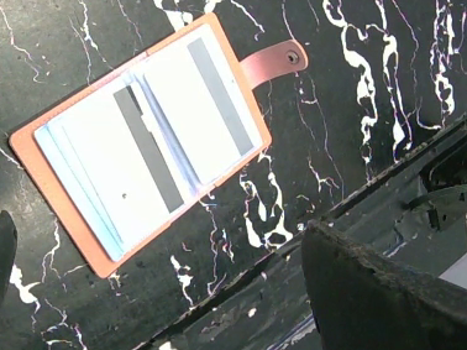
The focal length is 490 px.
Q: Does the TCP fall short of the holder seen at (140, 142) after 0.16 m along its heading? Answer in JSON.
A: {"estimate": false}
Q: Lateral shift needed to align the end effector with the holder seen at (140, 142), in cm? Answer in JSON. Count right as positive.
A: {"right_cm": -1.2}
